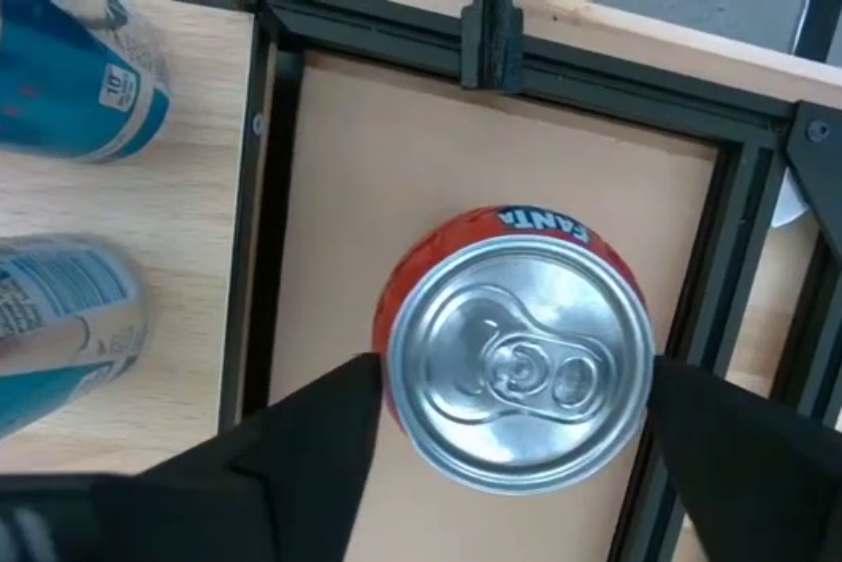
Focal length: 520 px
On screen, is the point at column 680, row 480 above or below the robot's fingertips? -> Below
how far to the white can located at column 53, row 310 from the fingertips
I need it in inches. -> 4.9
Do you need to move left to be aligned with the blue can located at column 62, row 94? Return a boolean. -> True
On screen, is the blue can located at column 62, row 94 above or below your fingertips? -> Above
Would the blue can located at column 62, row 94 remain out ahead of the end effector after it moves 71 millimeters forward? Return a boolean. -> False
